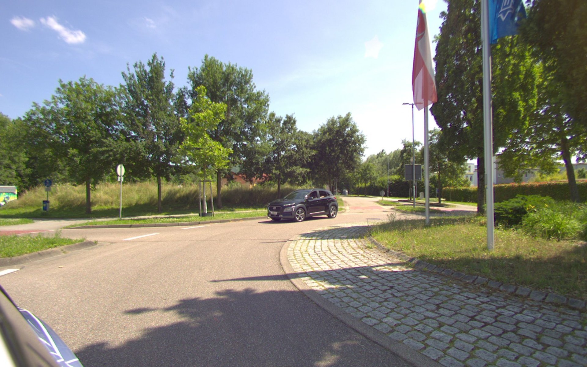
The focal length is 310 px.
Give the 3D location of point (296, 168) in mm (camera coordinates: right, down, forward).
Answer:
(640, -1208, 27768)

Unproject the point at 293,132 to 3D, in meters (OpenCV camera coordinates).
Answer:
(0.46, -4.96, 31.25)

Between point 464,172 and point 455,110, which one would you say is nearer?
point 455,110

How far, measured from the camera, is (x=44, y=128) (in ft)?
68.8

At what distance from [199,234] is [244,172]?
1851 cm

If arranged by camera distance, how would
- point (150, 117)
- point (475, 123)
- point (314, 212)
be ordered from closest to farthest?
point (475, 123) → point (314, 212) → point (150, 117)

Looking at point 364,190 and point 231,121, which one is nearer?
point 231,121

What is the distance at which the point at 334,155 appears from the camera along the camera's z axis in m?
31.5

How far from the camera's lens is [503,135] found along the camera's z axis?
9326 millimetres

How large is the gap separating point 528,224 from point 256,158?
2045 cm

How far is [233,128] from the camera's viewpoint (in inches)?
940

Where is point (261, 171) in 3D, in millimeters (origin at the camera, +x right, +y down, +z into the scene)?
(-2720, -1093, 30300)

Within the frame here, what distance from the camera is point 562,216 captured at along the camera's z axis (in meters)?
6.44

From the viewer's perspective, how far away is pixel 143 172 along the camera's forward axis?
24280 millimetres

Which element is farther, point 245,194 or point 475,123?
point 245,194

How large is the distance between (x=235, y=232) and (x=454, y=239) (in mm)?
7146

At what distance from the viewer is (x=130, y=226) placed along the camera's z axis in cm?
1408

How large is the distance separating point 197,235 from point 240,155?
18.4 m

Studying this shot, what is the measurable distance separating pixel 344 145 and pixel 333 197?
633 inches

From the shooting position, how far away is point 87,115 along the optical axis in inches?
869

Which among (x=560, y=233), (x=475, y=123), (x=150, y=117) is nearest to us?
(x=560, y=233)

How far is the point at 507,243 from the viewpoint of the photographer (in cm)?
606

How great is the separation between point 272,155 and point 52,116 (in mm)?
17288
